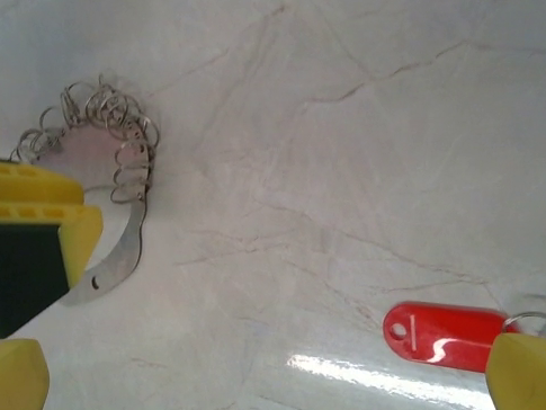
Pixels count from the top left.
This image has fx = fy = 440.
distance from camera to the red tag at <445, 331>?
6.6 inches.

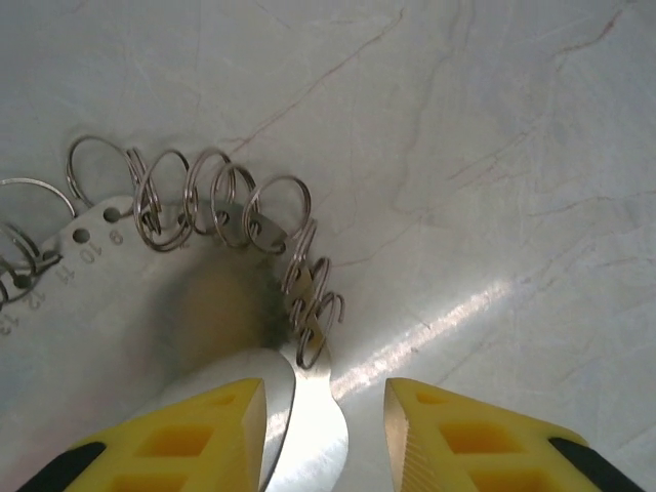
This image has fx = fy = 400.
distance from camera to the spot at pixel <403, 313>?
5.1 inches.

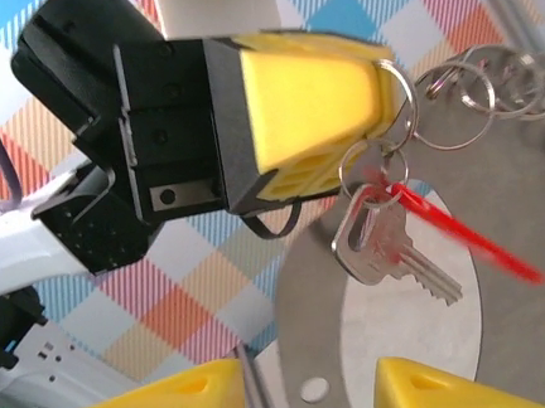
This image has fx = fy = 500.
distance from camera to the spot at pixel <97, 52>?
9.2 inches.

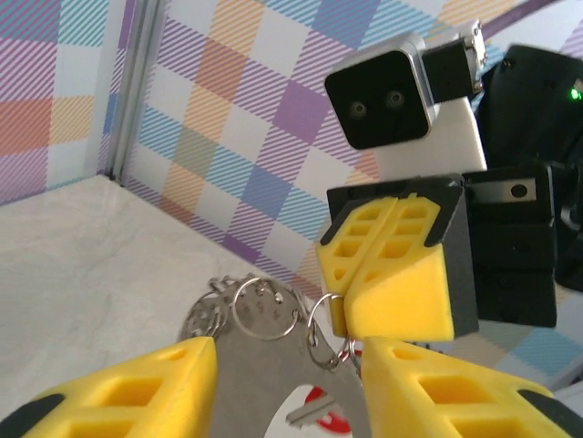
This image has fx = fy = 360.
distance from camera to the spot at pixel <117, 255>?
23.2 inches.

